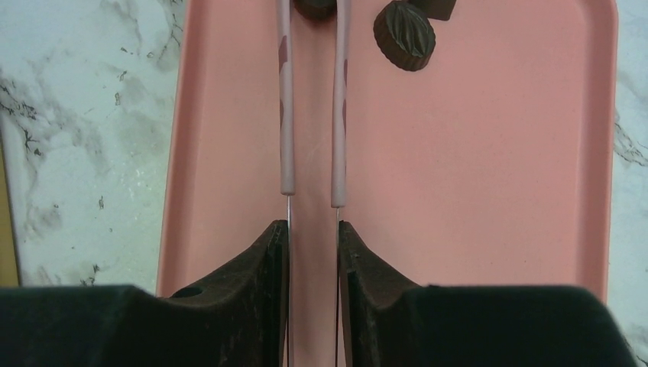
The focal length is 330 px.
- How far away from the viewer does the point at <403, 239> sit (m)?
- Approx. 0.173 meters.
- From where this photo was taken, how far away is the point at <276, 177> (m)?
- Approx. 0.170 meters.
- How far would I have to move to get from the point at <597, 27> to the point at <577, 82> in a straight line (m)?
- Approx. 0.031 meters.
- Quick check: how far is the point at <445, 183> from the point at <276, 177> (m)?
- Approx. 0.089 meters.
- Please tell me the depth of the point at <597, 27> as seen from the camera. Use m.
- Approx. 0.179 meters.
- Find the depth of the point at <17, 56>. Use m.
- Approx. 0.167 meters.
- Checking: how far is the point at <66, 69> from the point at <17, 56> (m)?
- Approx. 0.024 meters.
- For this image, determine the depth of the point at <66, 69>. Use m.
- Approx. 0.169 meters.
